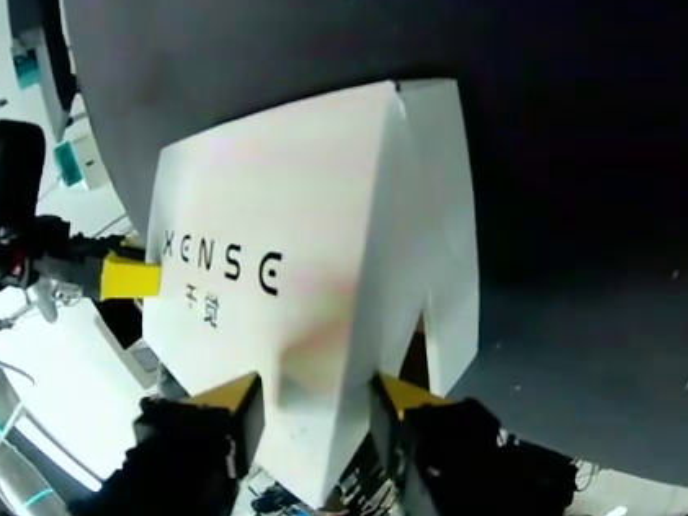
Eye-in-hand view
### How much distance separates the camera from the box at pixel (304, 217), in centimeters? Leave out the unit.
11.3

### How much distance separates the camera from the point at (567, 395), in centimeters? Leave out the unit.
14.6

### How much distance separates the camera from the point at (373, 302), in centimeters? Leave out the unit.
10.3

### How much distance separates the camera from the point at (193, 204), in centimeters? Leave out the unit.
16.8

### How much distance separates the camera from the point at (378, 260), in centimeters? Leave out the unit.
10.1

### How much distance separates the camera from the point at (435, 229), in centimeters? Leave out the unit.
11.7

